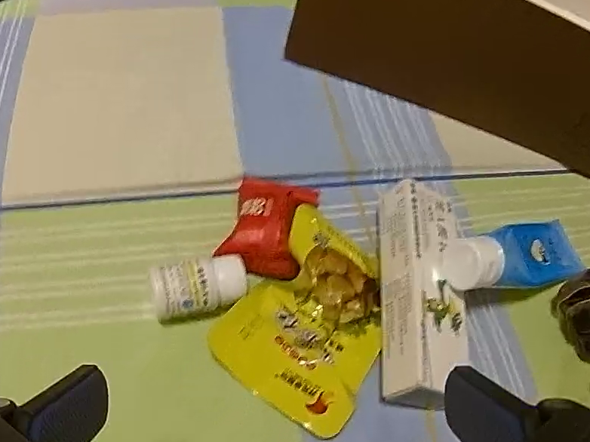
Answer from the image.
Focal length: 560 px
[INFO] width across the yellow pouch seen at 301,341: 73 mm
